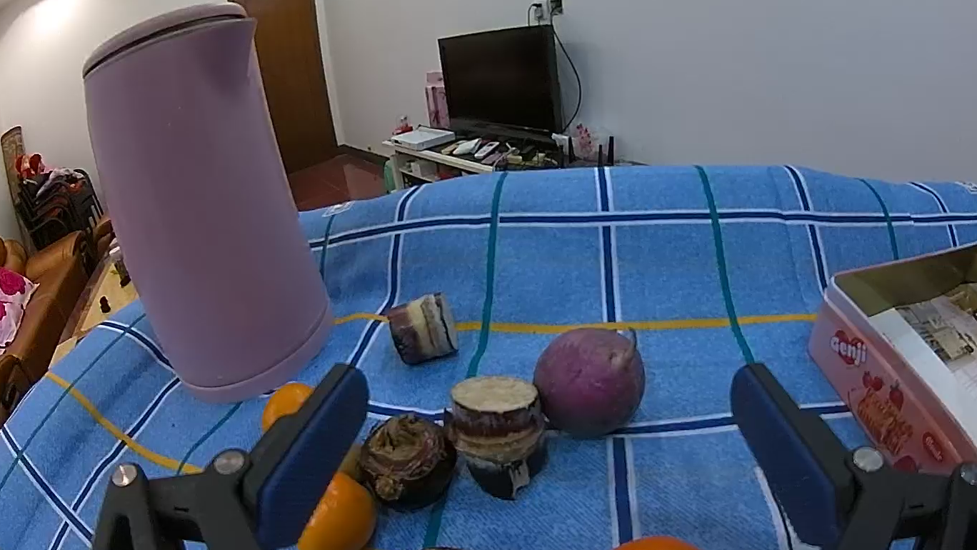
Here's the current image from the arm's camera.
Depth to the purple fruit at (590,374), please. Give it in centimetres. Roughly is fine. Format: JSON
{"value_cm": 17}
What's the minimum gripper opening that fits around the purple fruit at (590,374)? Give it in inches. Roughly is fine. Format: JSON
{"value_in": 2}
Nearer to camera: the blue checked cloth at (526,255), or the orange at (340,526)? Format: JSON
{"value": "orange"}
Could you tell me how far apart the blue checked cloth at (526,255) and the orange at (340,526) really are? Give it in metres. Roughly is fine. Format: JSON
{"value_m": 0.21}
